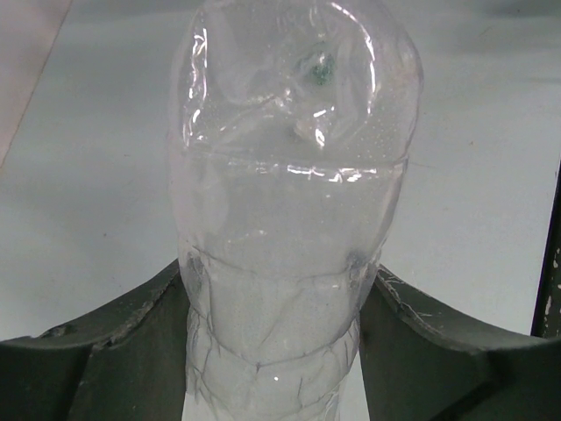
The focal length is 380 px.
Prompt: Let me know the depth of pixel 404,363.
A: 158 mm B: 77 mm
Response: B: 77 mm

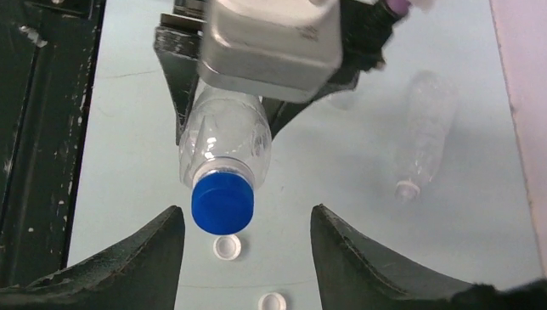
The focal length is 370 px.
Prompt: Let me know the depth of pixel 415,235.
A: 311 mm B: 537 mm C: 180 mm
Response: B: 537 mm

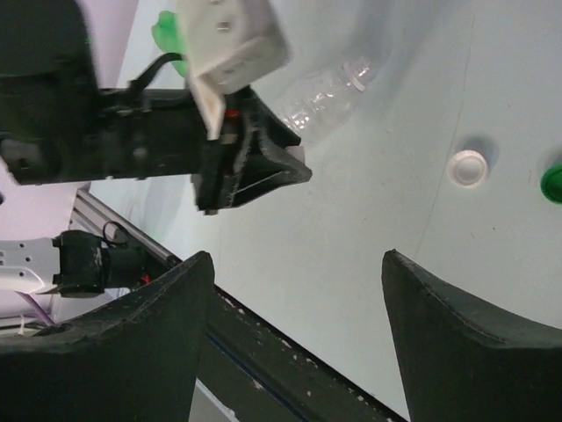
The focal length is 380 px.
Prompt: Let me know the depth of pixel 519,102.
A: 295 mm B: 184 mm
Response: A: 295 mm

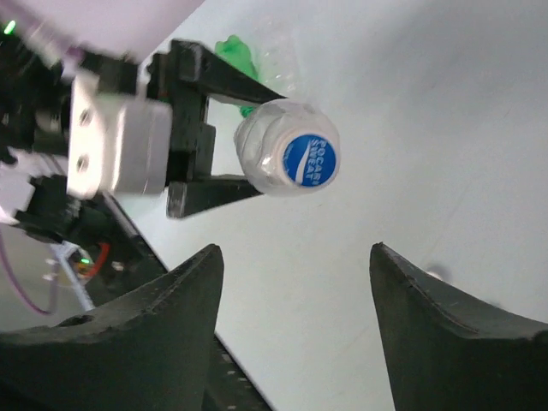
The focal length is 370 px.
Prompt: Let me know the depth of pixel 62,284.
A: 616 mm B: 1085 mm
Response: A: 616 mm

